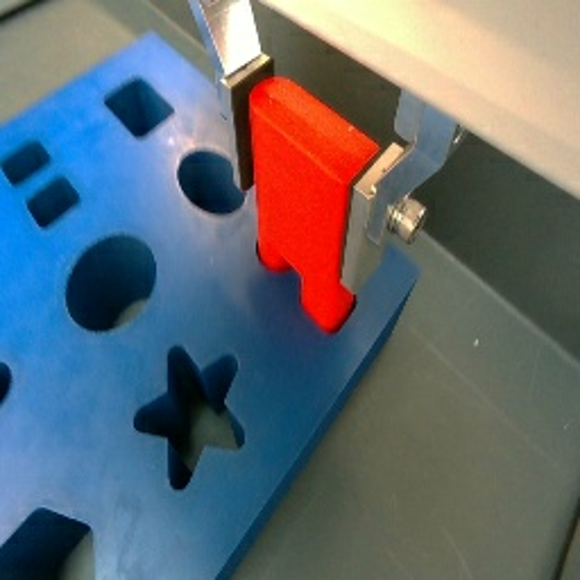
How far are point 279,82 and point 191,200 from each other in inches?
4.49

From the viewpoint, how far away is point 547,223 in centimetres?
20.3

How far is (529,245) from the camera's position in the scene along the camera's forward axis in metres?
0.213

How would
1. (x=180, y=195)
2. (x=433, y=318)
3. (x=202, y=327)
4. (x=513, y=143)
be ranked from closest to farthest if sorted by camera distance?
(x=513, y=143), (x=202, y=327), (x=180, y=195), (x=433, y=318)

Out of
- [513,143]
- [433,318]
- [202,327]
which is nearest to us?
[513,143]

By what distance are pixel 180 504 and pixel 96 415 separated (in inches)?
1.81

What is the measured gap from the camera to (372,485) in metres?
0.185

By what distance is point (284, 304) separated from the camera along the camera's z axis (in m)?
0.170

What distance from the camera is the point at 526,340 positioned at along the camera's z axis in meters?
0.221

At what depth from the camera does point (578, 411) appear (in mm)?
204

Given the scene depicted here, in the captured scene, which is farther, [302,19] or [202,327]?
[202,327]

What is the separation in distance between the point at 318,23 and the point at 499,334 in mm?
200

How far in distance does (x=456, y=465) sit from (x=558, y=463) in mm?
57

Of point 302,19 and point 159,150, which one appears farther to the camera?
point 159,150

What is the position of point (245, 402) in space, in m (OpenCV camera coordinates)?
(-0.016, 0.036, 0.150)

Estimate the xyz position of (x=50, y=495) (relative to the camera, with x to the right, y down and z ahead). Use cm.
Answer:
(-8.9, 5.9, 13.4)

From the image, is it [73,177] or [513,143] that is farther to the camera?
[73,177]

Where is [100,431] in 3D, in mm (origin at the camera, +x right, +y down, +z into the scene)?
(-75, 44, 144)

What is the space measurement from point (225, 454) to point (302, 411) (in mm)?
34

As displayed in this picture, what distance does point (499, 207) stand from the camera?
217 mm

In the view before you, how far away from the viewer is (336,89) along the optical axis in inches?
10.44

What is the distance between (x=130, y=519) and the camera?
13.1cm

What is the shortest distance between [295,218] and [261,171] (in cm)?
2.0
